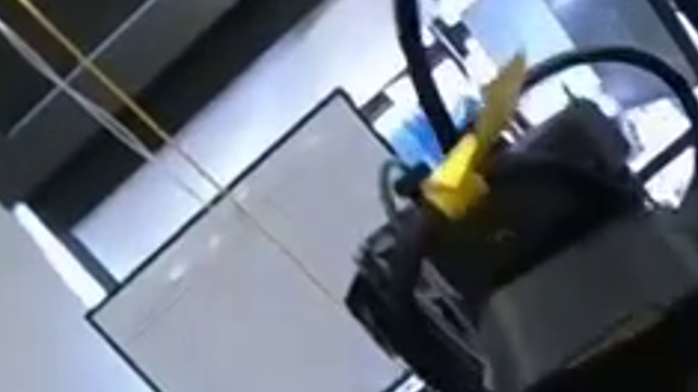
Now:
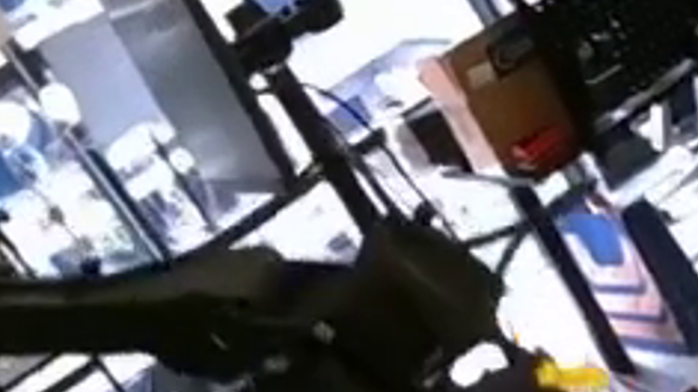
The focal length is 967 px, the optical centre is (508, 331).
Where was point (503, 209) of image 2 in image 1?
out of view
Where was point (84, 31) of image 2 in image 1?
out of view
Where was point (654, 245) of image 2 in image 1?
out of view
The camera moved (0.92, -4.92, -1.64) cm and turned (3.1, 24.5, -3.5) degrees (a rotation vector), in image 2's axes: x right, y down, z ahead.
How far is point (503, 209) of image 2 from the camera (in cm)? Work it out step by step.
In image 1: out of view, so can't triangulate
Depth ~ 293.6 cm
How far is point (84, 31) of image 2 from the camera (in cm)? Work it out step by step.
In image 1: out of view, so can't triangulate
Depth ~ 307.1 cm
